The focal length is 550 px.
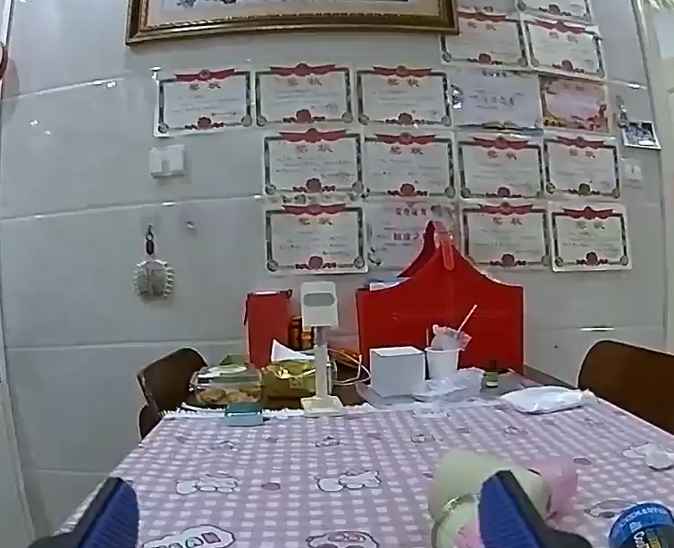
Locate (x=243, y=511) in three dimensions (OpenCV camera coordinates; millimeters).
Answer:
(-100, 255, 548)

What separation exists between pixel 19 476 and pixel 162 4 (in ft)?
4.932

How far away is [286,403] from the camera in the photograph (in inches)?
40.63

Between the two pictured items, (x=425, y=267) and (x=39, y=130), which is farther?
(x=39, y=130)

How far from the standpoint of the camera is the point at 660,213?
1.539 meters

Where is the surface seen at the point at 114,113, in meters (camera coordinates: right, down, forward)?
(-0.628, -0.476, 1.454)

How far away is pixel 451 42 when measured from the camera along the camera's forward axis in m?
1.501

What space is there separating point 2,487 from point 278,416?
3.374 ft

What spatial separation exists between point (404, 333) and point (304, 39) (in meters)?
0.870

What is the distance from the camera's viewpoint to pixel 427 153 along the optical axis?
150.0cm

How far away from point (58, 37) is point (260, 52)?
2.113ft

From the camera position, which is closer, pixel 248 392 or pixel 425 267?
pixel 248 392

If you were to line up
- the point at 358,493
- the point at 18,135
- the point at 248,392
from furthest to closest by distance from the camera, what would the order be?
1. the point at 18,135
2. the point at 248,392
3. the point at 358,493

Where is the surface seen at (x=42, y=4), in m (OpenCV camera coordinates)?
(-0.918, -0.901, 1.437)

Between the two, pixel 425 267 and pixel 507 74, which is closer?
pixel 425 267

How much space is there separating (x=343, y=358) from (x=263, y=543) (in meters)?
0.873

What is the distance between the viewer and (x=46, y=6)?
4.718 ft

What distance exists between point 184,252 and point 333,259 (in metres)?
0.407

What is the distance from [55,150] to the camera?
144.4 centimetres

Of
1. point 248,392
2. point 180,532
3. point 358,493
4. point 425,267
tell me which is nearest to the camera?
point 180,532

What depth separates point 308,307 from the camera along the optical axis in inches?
38.56

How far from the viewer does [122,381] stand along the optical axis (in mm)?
1455

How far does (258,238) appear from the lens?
1.476 metres
